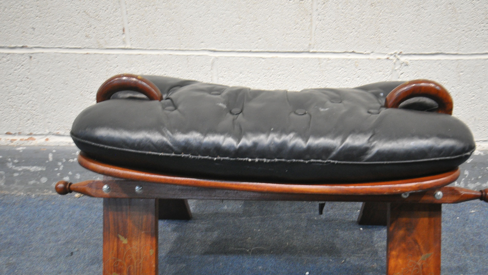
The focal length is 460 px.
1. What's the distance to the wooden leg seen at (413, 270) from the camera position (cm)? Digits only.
66.6
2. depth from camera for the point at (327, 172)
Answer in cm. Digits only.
58.8
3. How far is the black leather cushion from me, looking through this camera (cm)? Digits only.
58.6
